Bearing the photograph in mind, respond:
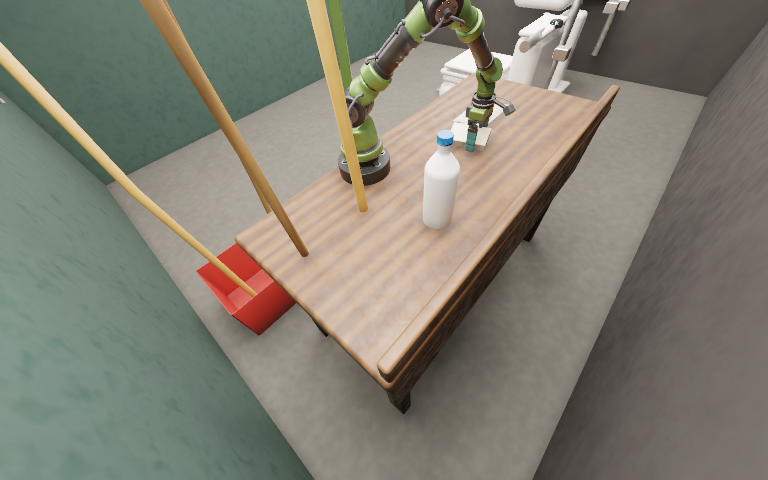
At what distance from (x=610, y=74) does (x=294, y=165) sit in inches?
126.10

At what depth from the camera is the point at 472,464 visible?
1.058 m

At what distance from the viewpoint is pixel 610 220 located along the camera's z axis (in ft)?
5.624

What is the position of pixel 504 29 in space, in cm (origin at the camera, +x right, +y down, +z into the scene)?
(135.7, -237.0, 316.4)

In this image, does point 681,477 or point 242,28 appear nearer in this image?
point 681,477

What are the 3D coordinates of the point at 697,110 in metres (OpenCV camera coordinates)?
(2.622, -1.083, 2.350)

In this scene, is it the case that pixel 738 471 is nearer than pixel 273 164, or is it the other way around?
pixel 738 471

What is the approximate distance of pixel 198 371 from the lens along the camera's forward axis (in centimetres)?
93.3

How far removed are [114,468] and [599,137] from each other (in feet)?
9.861

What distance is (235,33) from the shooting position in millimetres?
2516

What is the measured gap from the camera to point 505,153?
0.938 meters

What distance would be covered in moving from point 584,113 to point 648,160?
151.1 centimetres

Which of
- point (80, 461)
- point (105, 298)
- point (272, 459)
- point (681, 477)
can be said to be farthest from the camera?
point (272, 459)

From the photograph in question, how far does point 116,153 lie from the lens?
7.594 feet

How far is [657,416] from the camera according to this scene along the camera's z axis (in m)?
0.620

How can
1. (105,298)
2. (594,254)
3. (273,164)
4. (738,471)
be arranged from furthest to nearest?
(273,164) > (594,254) > (105,298) > (738,471)

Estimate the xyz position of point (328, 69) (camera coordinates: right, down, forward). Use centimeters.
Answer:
(-10.1, -30.9, 50.9)

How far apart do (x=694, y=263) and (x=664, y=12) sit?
9.145 ft

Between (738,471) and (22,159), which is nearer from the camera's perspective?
(738,471)

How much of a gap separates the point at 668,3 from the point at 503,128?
8.936 ft

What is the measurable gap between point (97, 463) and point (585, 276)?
1.844 m

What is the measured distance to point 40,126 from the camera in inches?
76.73

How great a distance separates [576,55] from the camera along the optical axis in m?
2.883
